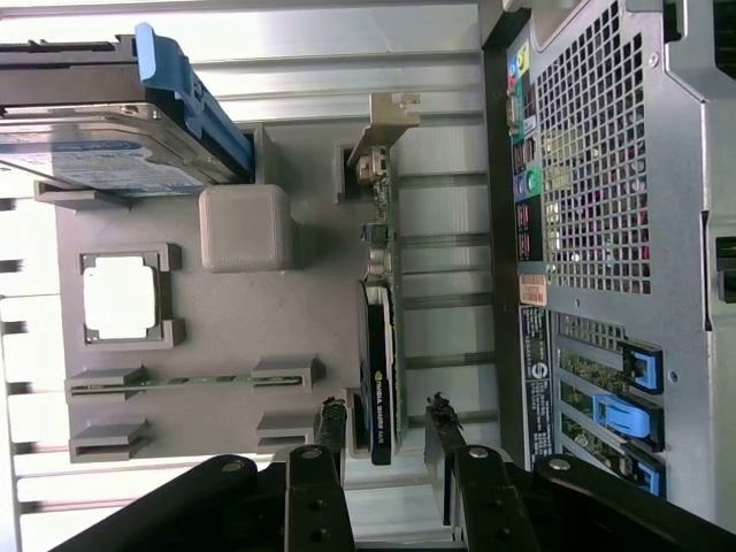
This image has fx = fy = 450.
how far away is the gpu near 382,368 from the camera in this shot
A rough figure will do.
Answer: Approximately 218 mm.
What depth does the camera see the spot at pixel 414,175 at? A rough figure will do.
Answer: The spot at pixel 414,175 sits about 297 mm away.
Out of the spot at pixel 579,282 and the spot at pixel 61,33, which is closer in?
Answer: The spot at pixel 579,282 is closer to the camera.
